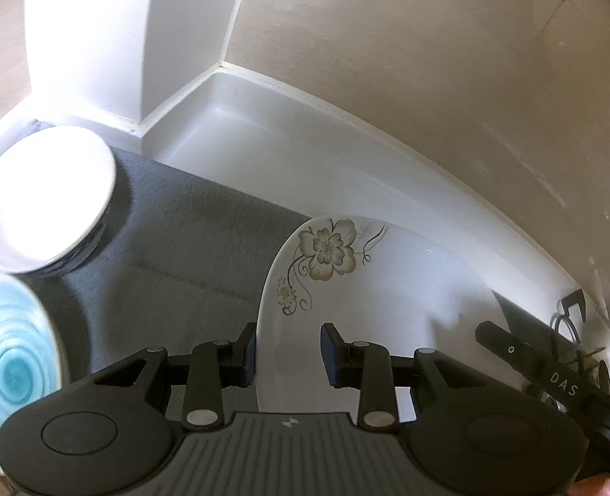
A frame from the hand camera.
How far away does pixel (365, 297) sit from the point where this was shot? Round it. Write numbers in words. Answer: Twenty centimetres.
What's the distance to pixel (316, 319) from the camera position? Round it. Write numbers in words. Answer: Eighteen centimetres.
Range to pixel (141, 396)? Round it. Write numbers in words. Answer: Six centimetres.
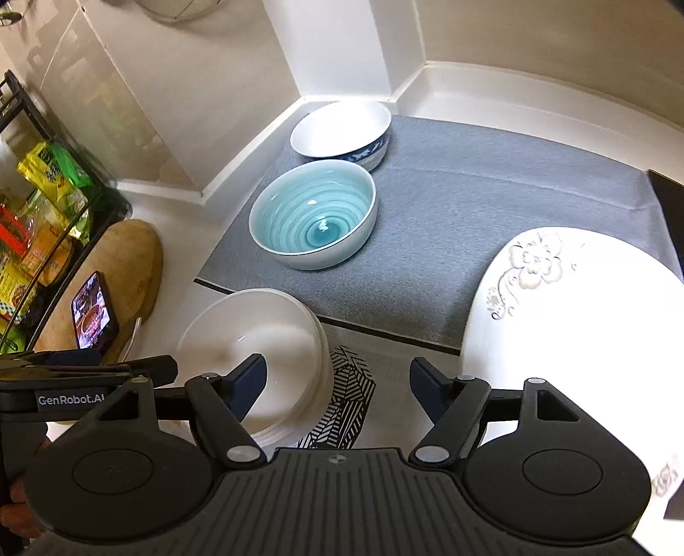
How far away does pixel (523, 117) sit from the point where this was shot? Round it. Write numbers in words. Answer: Thirty-five centimetres.
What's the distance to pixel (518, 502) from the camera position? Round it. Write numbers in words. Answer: Four centimetres.
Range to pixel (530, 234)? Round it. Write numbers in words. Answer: Twenty-one centimetres.
